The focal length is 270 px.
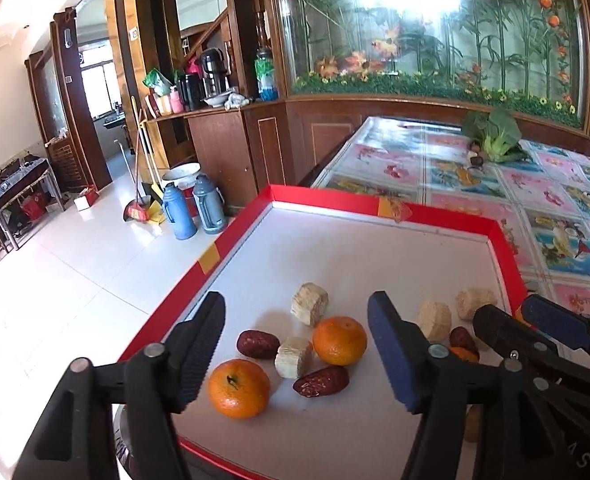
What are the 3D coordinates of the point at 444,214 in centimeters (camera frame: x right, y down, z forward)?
(14.9, -2.4, 24.3)

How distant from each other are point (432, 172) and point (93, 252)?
2099 millimetres

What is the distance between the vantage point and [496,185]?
1.088ft

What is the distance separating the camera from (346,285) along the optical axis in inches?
8.23

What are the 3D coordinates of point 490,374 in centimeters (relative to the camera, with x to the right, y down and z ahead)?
(6.0, 4.3, 6.1)

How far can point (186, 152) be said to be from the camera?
1.878 metres

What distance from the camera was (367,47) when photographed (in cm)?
105.0

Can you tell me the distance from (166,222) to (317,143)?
118.7 cm

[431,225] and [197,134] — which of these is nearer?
[431,225]

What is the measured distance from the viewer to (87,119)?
89.88 inches

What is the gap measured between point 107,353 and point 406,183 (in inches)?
51.51

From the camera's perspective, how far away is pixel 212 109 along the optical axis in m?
1.288

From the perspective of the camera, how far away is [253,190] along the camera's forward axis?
5.103 feet

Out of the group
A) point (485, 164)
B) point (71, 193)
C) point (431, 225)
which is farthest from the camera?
point (71, 193)

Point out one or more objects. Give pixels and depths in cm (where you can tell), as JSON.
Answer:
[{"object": "glass panel", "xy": [410, 1]}, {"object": "white tray floor", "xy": [343, 246], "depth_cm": 24.6}]

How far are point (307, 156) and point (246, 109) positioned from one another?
42.6cm

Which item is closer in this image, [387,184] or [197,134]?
[387,184]

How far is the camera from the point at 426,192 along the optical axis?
0.334 metres
